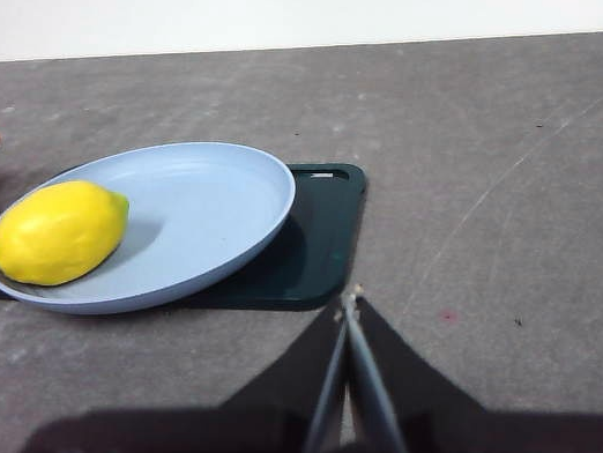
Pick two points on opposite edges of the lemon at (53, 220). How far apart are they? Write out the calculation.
True size ≈ 5.8 cm
Opposite edges: (36, 191), (86, 274)
Size in the image = √((86 - 36)² + (274 - 191)²) = 97 px
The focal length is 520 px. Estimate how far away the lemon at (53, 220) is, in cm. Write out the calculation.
Depth = focal length × true size / size in the image = 520 × 5.8 / 97 = 31.1 cm
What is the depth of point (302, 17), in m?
0.730
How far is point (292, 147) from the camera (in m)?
0.482
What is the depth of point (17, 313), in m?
0.319
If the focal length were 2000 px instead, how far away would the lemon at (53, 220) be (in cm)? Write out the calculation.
Depth = focal length × true size / size in the image = 2000 × 5.8 / 97 = 119.6 cm
